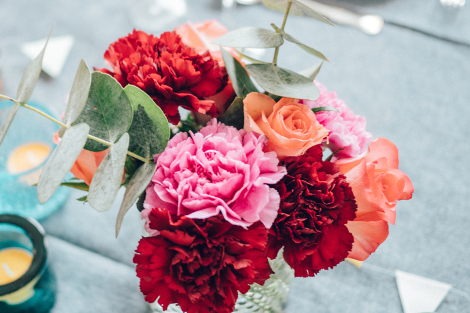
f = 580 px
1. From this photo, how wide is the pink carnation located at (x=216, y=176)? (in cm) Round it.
6 cm
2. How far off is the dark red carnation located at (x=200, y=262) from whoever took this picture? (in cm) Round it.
27 cm
